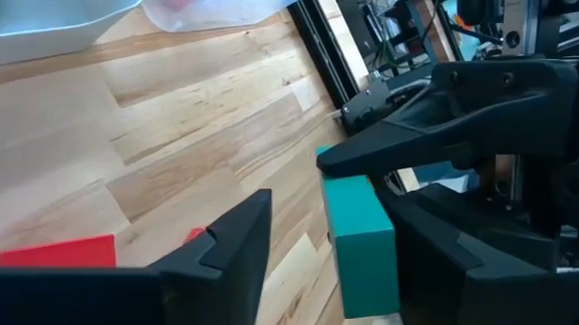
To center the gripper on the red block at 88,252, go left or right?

Going by the photo, left.

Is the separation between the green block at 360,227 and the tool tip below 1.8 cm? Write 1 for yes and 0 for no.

0

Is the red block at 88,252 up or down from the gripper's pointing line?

It's down in the gripper's frame.

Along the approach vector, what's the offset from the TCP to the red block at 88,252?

About 8.0 cm, forward only.

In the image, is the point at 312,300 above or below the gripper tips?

In the image, the point at 312,300 is below the gripper tips.

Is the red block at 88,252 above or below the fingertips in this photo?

In the photo, the red block at 88,252 is below the fingertips.

